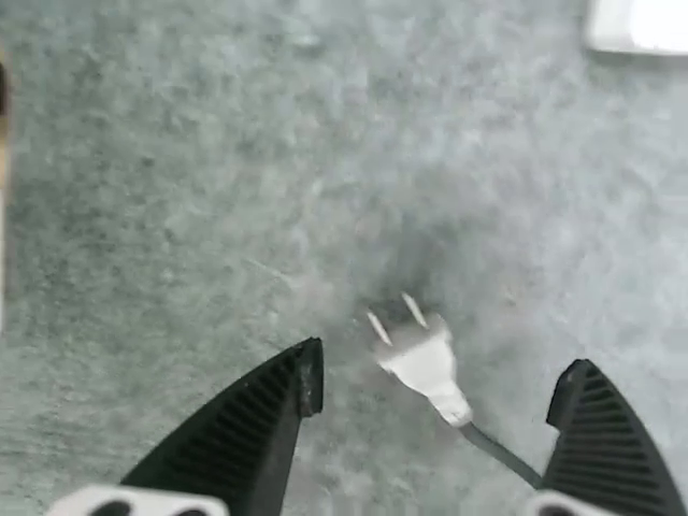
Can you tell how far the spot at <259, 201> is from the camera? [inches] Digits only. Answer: 5.4
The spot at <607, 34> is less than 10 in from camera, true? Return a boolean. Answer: True
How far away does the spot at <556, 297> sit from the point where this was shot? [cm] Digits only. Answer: 16.7
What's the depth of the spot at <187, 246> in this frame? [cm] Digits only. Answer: 14.2
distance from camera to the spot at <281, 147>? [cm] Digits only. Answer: 13.2
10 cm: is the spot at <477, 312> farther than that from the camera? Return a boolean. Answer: True
